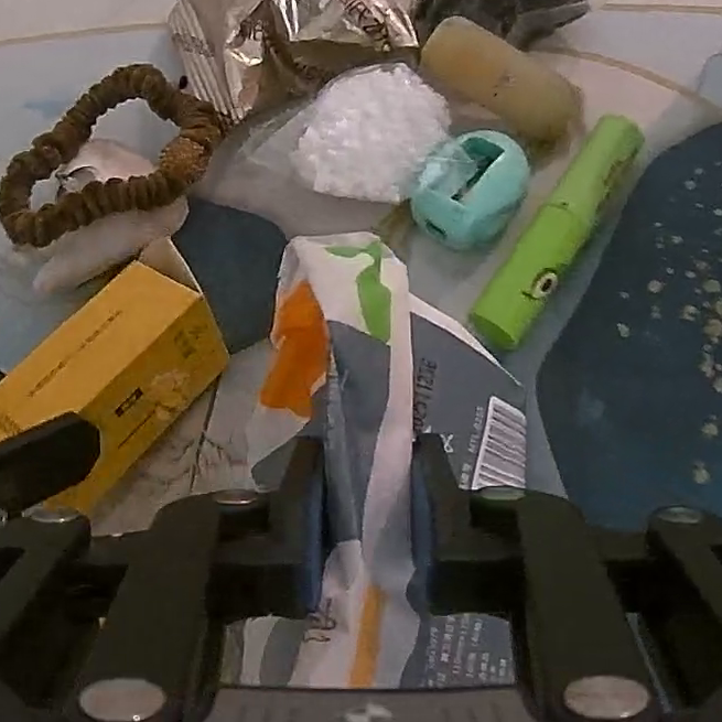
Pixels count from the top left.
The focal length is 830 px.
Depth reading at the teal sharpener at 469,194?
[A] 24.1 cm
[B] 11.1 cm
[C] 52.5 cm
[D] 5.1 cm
A
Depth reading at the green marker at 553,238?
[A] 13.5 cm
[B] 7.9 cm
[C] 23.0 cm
C
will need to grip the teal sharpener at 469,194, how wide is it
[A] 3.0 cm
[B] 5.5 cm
A
